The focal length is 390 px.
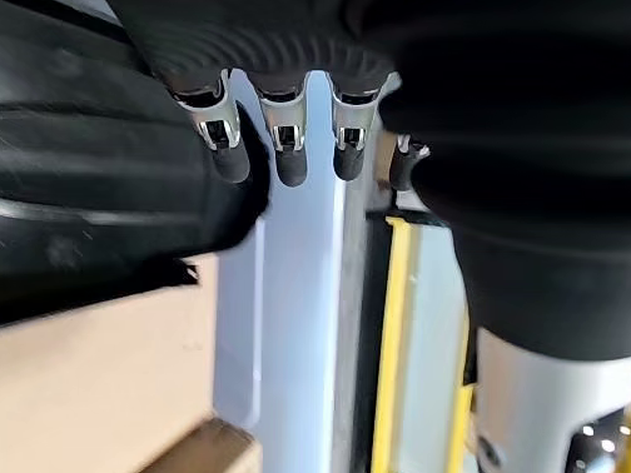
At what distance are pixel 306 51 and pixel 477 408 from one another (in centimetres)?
9.3

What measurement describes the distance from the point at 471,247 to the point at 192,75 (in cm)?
7.9

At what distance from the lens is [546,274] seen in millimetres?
63

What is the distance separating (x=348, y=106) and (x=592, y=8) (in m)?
0.10

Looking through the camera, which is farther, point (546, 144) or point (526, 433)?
point (526, 433)

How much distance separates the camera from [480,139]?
60mm

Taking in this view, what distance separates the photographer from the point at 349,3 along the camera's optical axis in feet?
0.21

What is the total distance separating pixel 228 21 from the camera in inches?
3.04

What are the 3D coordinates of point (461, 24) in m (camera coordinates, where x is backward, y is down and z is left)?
(-0.055, -0.028, -0.019)

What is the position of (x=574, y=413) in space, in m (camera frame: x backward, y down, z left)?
(-0.076, 0.035, -0.051)

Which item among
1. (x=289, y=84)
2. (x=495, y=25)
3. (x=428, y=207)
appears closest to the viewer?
(x=495, y=25)

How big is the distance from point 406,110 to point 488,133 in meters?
0.01

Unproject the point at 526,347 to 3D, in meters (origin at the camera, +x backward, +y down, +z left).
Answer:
(-0.074, 0.021, -0.040)

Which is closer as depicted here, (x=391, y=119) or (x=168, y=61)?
(x=391, y=119)

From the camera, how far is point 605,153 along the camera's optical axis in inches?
2.06

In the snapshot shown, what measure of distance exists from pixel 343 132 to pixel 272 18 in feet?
0.29

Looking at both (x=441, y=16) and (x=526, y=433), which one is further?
(x=526, y=433)

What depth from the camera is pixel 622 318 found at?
2.46 inches

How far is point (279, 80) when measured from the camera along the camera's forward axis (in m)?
0.11

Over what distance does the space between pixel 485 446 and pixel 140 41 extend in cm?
12.6

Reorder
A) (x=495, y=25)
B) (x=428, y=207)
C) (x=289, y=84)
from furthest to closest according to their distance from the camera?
(x=289, y=84) > (x=428, y=207) > (x=495, y=25)

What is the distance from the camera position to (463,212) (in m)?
0.07

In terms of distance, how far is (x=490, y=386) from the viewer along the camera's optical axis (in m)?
0.09
